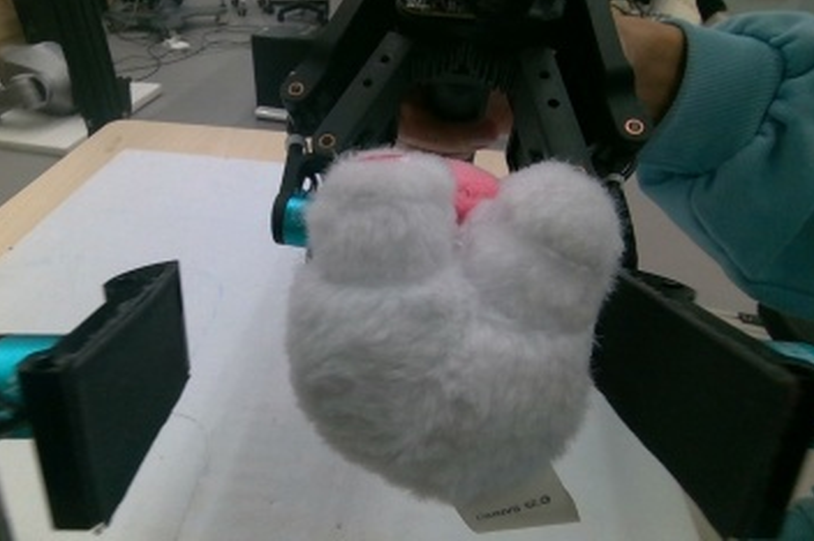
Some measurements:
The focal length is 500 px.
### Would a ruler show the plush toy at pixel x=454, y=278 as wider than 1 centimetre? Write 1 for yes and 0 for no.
1

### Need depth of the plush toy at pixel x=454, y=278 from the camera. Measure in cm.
5.7 centimetres

